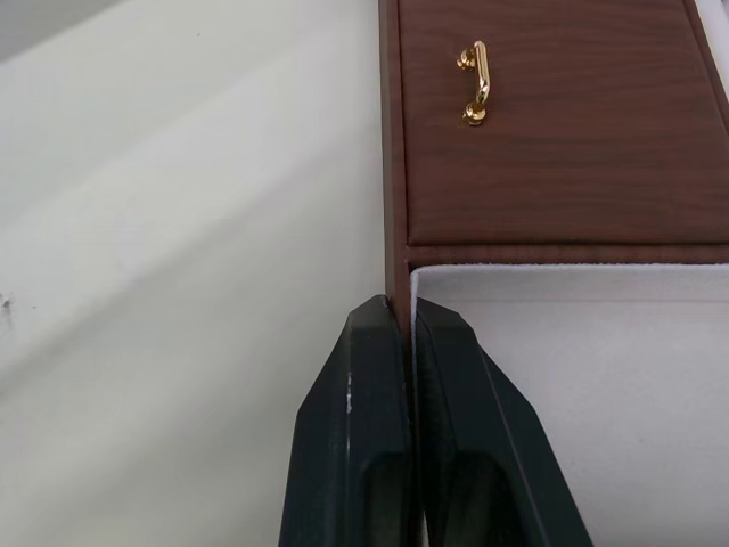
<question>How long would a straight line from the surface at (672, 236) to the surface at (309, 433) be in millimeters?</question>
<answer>About 83 millimeters.</answer>
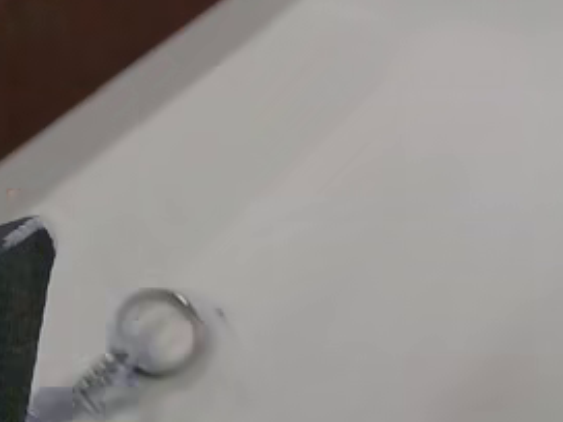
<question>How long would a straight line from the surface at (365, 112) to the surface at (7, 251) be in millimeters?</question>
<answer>About 175 millimeters.</answer>
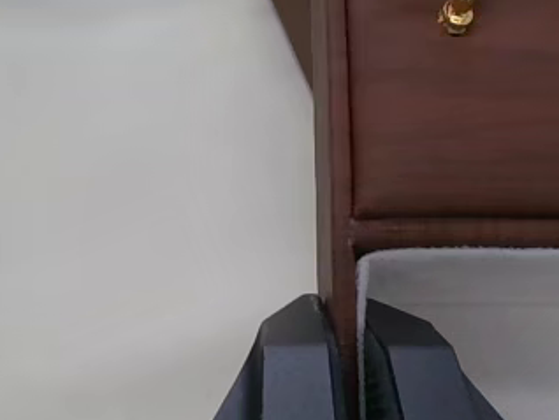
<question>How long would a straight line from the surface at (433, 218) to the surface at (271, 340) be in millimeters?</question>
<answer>About 28 millimeters.</answer>
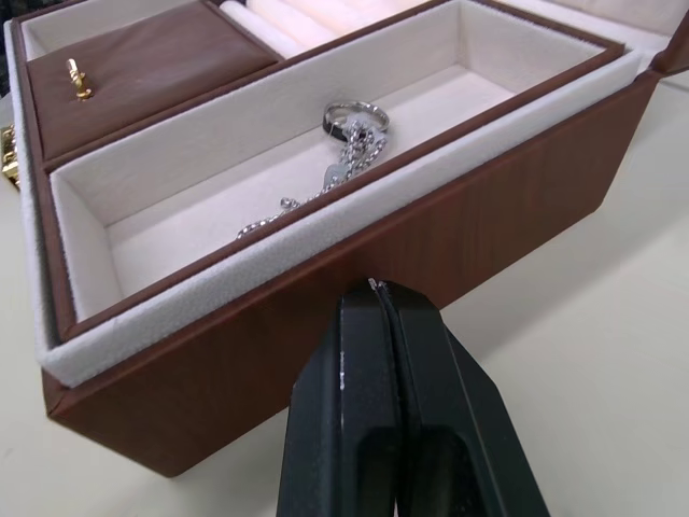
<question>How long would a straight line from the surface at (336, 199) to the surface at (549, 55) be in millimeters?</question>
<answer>About 114 millimeters.</answer>
